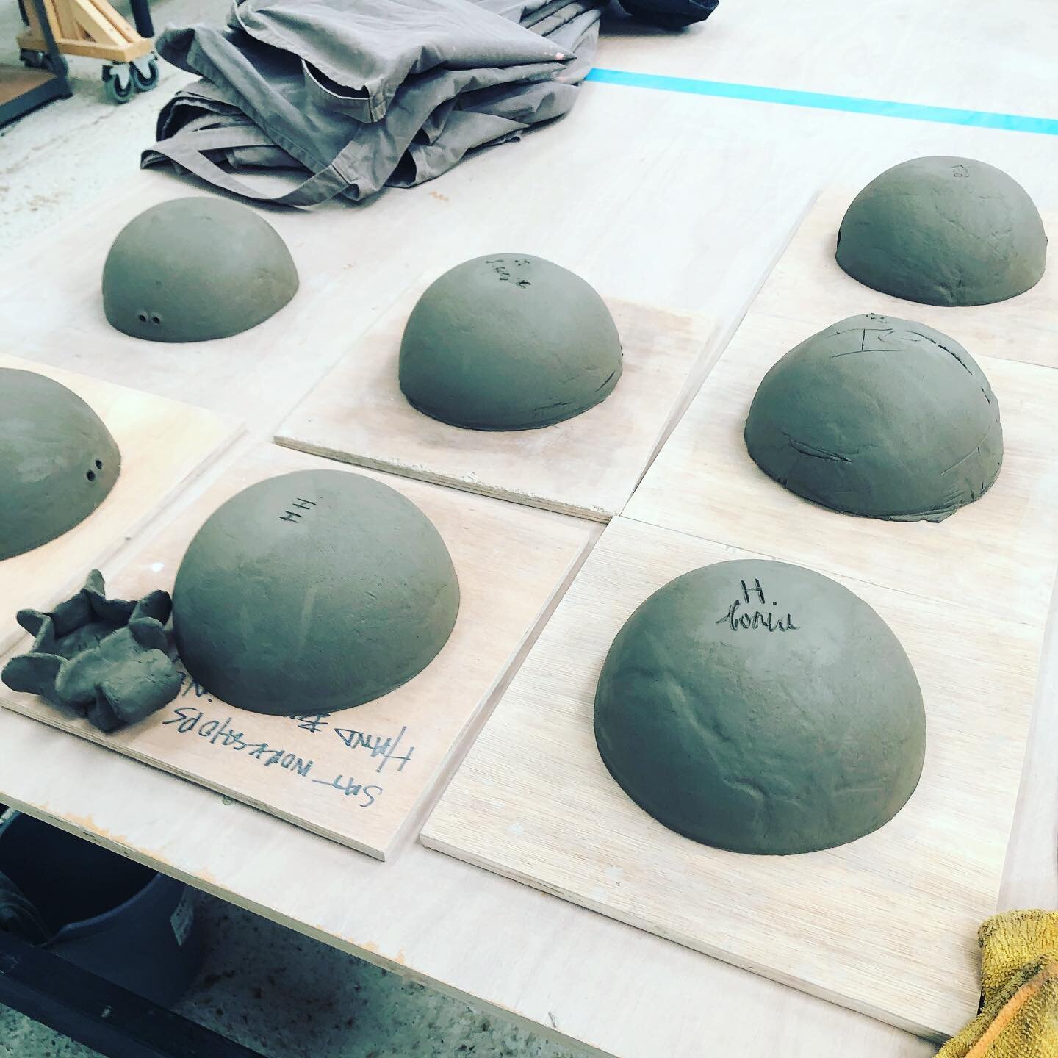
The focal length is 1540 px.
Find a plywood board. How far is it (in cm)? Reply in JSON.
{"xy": [757, 903], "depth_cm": 79.8}
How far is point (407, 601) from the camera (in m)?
0.90
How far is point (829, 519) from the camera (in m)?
1.01
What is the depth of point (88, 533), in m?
1.02
